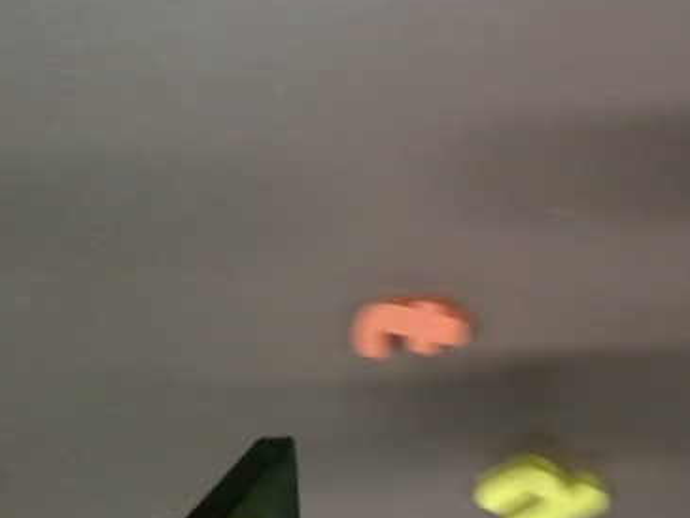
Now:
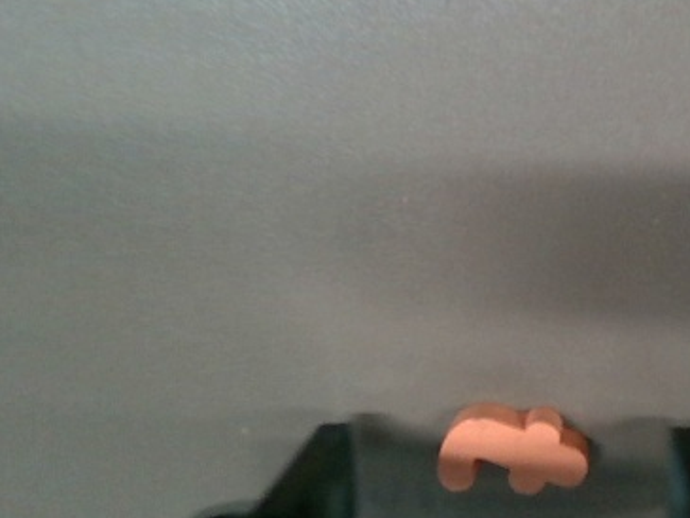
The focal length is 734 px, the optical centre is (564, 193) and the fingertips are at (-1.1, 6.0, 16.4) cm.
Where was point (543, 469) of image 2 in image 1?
[437, 336]
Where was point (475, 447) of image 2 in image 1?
[382, 325]
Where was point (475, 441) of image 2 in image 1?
[382, 321]
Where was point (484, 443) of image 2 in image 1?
[390, 322]
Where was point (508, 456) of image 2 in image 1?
[409, 330]
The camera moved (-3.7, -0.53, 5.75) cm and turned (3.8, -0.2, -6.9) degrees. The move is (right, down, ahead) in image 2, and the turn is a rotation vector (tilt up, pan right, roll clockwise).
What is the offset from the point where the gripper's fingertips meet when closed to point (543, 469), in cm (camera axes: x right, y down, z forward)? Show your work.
In image 1: (437, 336)
Lens distortion: small
Corrected for the turn = (437, 336) rotated by (-3.8, 0.2, 6.9) degrees = (418, 371)
Parallax in x = 418 - 543 = -125 px
Pixels from centre = 418 - 564 = -146 px
Depth = (focal length * move right - pixels from centre * move ahead) / parallax = (734 * (-3.7) - (-146) * 5.75) / (-125) = (-2715.8 - (-839.5)) / (-125) = -1876.3 / (-125) = 15.0 cm
Right of the camera = (x - centre x) * depth / focal length = (543 - 564) * 15.0 / 734 = -0.4 cm
Down from the camera = (y - centre y) * depth / focal length = (469 - 193) * 15.0 / 734 = 5.6 cm
Offset = (right, down, depth) - fingertips = (-0.4, 5.6, 15.0) - (-1.1, 6.0, 16.4) = (0.7, -0.4, -1.4) cm
Would closing now pinch that exact spot? yes
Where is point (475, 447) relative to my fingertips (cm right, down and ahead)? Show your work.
In image 1: (382, 325)
Lens distortion: small
Corrected for the turn = (382, 325) rotated by (-3.8, 0.2, 6.9) degrees = (365, 353)
Parallax in x = 365 - 475 = -110 px
Pixels from centre = 365 - 564 = -199 px
Depth = (focal length * move right - pixels from centre * move ahead) / parallax = (734 * (-3.7) - (-199) * 5.75) / (-110) = (-2715.8 - (-1144.25)) / (-110) = -1571.55 / (-110) = 14.3 cm
Right of the camera = (x - centre x) * depth / focal length = (475 - 564) * 14.3 / 734 = -1.7 cm
Down from the camera = (y - centre y) * depth / focal length = (447 - 193) * 14.3 / 734 = 4.9 cm
Offset = (right, down, depth) - fingertips = (-1.7, 4.9, 14.3) - (-1.1, 6.0, 16.4) = (-0.6, -1.1, -2.1) cm
Would closing now pinch that exact spot? maybe
